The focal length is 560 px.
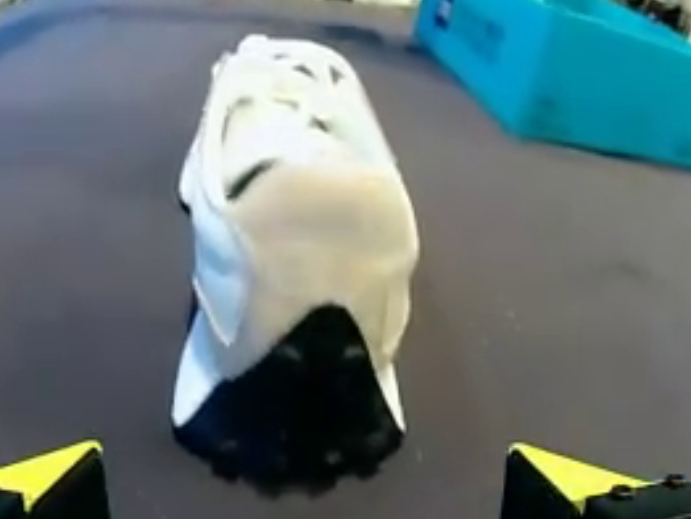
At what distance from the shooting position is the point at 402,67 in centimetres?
65.0

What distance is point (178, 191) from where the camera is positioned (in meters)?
0.35

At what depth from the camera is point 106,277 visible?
0.27 m

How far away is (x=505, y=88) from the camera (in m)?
0.54

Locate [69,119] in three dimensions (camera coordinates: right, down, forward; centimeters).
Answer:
(-22.6, -11.6, 40.8)

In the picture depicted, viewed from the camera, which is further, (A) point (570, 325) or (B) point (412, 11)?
(B) point (412, 11)

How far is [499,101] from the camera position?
1.803ft

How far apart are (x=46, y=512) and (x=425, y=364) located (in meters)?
0.20

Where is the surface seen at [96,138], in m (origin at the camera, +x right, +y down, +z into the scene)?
(-0.190, -0.093, 0.387)

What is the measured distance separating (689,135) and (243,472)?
0.61 metres

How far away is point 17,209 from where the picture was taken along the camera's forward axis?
0.30 meters

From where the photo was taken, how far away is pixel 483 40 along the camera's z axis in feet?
1.89

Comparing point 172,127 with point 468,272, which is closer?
point 468,272

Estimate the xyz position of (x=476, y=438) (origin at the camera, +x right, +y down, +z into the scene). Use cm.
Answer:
(5.8, 7.9, 23.3)

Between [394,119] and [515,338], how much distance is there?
0.909ft

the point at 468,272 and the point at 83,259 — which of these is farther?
the point at 468,272

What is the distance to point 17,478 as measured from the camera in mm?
85

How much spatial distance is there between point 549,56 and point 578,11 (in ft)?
1.47

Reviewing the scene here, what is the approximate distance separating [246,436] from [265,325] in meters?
0.05

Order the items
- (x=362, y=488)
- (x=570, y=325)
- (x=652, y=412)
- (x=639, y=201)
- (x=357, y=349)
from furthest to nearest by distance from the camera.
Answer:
(x=639, y=201), (x=570, y=325), (x=652, y=412), (x=362, y=488), (x=357, y=349)

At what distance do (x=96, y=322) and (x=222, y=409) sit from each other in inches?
3.76

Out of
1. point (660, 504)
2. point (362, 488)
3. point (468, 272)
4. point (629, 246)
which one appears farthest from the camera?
point (629, 246)

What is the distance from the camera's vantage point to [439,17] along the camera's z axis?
69.6 centimetres
